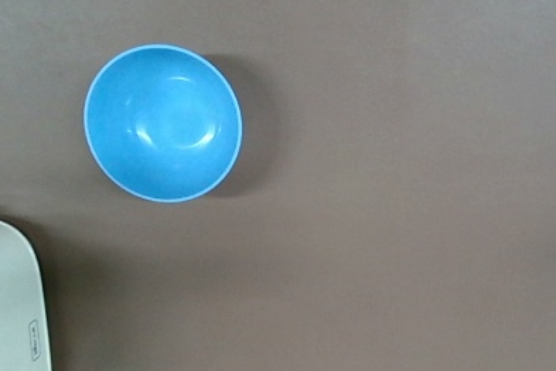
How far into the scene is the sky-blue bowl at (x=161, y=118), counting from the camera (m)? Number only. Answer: 0.509
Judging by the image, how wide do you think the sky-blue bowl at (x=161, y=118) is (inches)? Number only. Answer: 5.2
